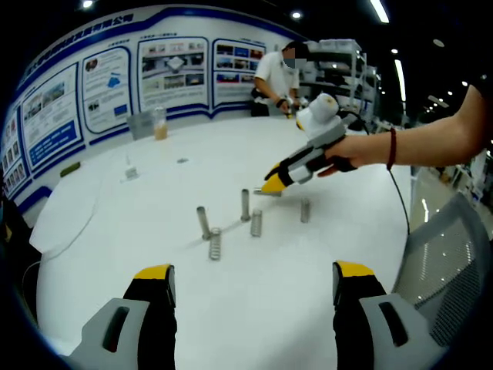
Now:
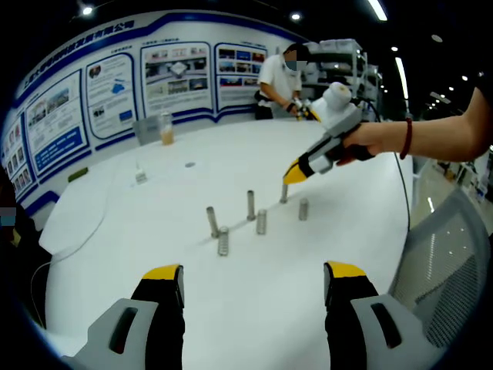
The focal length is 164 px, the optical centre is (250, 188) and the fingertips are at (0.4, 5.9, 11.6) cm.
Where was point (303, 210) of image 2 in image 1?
[304, 211]
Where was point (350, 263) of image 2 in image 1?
[359, 262]
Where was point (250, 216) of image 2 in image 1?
[244, 216]
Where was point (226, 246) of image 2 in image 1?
[218, 249]
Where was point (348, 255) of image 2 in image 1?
[348, 259]
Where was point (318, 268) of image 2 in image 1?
[314, 273]
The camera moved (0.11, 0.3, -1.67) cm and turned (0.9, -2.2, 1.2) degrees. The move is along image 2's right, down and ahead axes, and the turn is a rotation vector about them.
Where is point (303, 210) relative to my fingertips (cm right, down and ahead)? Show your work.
Same point in image 1: (304, 211)
Lens distortion: small
Corrected for the turn = (304, 211) rotated by (-0.9, 2.2, -1.2) degrees = (312, 213)
Parallax in x = 312 − 303 = 9 px, too small to triangulate
Depth ≈ 30.0 cm
Right of the camera ≈ 10.1 cm
Down from the camera ≈ 4.2 cm
From the fingertips = (right, down, depth) − fingertips = (10.1, 4.2, 30.0) − (0.4, 5.9, 11.6) = (9.7, -1.7, 18.4) cm
If I closed now, would that point be between the fingertips? no
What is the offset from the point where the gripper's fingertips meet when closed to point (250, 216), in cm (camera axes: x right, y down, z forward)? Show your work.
Same point in image 1: (244, 216)
Lens distortion: small
Corrected for the turn = (244, 216) rotated by (-0.9, 2.2, -1.2) degrees = (251, 219)
Parallax in y = 219 − 216 = 3 px, too small to triangulate
Depth ≈ 29.2 cm
Right of the camera = (x − centre x) × depth / focal length = (250 − 250) × 29.2 / 164 = 0.0 cm
Down from the camera = (y − centre y) × depth / focal length = (216 − 188) × 29.2 / 164 = 5.0 cm
From the fingertips = (right, down, depth) − fingertips = (0.0, 5.0, 29.2) − (0.4, 5.9, 11.6) = (-0.4, -0.9, 17.6) cm
If I closed now, would that point be between the fingertips? no
